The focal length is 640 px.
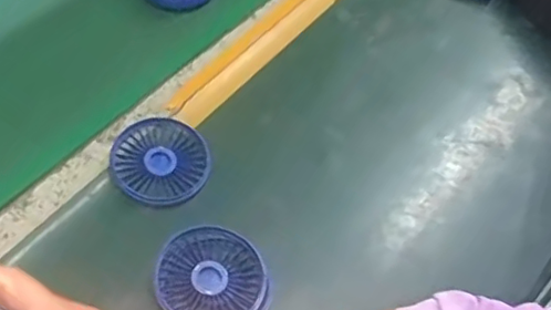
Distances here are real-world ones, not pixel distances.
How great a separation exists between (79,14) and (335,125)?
308 mm

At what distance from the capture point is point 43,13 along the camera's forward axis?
0.687 meters

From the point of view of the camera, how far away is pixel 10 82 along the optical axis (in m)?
0.693

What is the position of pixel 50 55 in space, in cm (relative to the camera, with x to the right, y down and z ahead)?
(-25.0, -10.9, 70.0)

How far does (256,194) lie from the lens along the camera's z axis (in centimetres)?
58.7

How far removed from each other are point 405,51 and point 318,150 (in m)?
0.163

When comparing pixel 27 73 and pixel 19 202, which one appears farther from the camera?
pixel 27 73

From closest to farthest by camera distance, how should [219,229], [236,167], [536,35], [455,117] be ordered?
[219,229], [236,167], [455,117], [536,35]

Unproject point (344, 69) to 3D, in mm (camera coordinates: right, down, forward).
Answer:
(68, -86, 666)

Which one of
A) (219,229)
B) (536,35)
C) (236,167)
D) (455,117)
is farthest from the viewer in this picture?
(536,35)

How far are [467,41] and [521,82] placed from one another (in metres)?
0.074

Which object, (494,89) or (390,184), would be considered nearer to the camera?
(390,184)

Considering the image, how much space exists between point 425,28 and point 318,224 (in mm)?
276

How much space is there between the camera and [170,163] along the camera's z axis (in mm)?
577

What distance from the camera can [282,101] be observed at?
635 mm

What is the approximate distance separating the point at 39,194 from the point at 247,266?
19.2cm

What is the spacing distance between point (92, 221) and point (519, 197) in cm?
38.8

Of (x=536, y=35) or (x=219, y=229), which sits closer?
(x=219, y=229)

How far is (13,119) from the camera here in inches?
27.66

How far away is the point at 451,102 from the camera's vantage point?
672mm

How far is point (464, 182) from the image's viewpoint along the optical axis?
61.7 cm

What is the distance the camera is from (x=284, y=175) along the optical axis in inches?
23.62

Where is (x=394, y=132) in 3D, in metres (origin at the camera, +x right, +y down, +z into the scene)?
(0.114, -0.021, 0.639)
